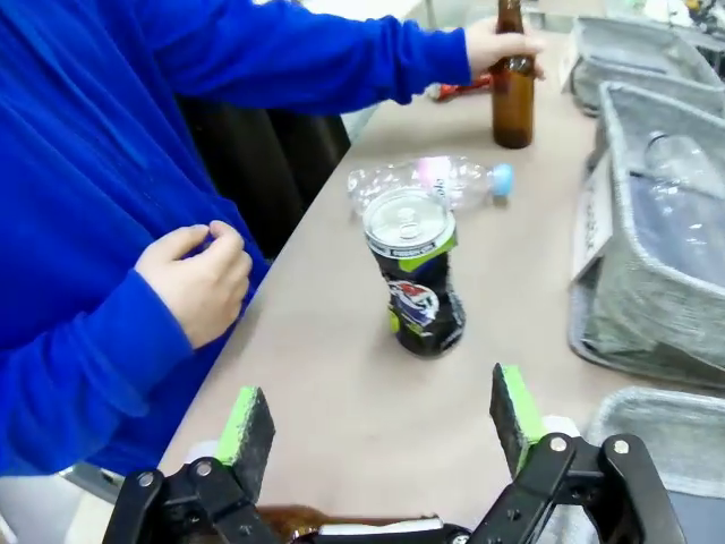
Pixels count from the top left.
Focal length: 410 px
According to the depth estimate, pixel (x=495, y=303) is 13.5 inches from the camera.
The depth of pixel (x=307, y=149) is 29.0 inches.
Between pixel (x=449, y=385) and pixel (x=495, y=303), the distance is 3.4 inches.
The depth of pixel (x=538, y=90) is 22.0 inches.
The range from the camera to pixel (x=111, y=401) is 10.0 inches.
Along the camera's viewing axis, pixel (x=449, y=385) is 12.0 inches out.
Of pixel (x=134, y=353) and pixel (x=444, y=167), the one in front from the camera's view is pixel (x=134, y=353).
